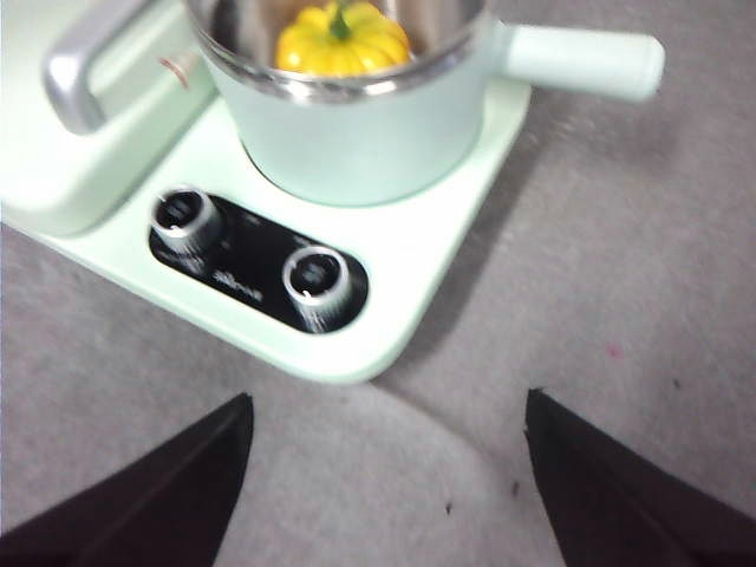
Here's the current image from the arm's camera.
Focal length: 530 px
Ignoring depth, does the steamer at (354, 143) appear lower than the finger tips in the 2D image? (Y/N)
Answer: N.
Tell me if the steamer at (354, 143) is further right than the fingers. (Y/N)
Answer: N
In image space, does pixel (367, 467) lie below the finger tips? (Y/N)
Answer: Y.
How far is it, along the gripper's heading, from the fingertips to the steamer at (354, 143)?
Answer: That'd be 161 mm.
